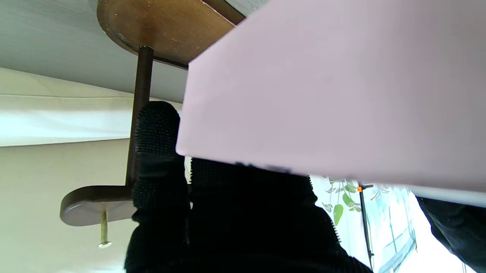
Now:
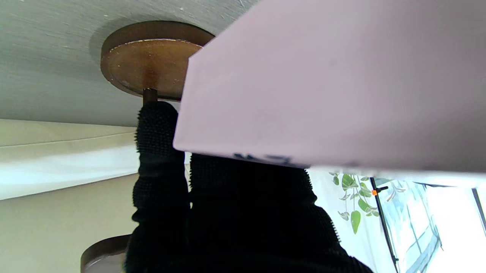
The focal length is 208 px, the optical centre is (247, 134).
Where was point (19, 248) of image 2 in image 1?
[2, 197]
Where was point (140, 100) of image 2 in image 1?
[135, 59]
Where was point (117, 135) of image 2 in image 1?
[109, 98]
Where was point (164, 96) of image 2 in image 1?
[160, 58]
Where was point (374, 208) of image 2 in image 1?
[357, 204]
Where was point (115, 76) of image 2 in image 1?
[111, 26]
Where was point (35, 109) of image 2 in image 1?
[27, 58]
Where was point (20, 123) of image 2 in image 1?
[10, 72]
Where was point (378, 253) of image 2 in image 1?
[355, 246]
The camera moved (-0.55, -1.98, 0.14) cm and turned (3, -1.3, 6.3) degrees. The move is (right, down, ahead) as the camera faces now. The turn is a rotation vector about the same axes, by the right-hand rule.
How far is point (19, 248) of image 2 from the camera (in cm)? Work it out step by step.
Same point in image 1: (2, 197)
Lens distortion: too large to triangulate
Depth ≈ 28.2 cm
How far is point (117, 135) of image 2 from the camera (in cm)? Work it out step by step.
Same point in image 1: (109, 98)
Lens distortion: small
Without the rotation = (109, 98) rotated by (-3, 1.3, -6.3) degrees = (114, 124)
Parallax in y = 124 − 135 = -11 px
Pixels from centre = 124 − 134 = -10 px
Depth = (focal length × move down − pixels from centre × move ahead) ÷ parallax = (208 × (-1.98) − (-10) × 0.14) ÷ (-11) = (-411.84 − (-1.4)) ÷ (-11) = -410.44 ÷ (-11) = 37.3 cm
